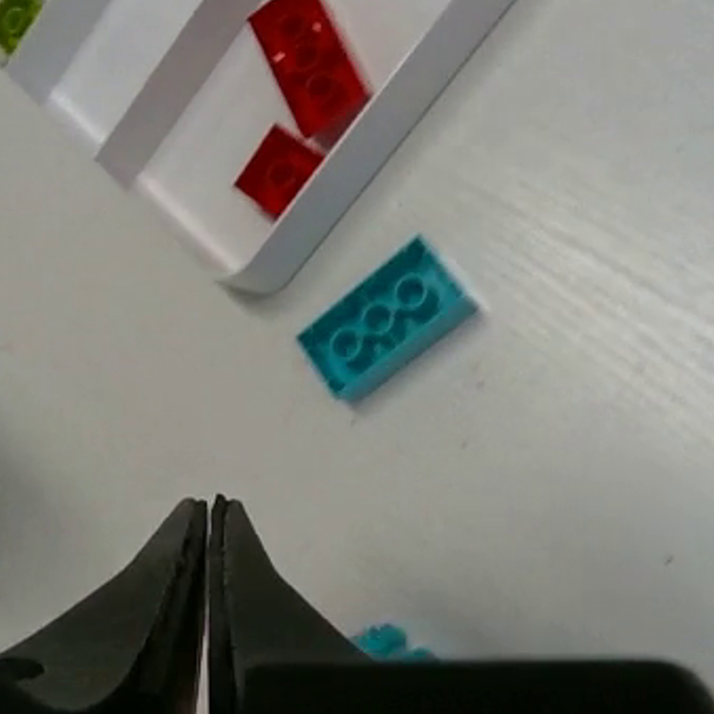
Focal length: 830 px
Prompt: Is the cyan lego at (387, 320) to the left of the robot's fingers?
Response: nope

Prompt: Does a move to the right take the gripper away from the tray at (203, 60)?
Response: yep

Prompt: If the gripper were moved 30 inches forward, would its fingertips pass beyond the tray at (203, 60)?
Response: yep

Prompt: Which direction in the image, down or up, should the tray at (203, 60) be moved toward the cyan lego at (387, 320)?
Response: down

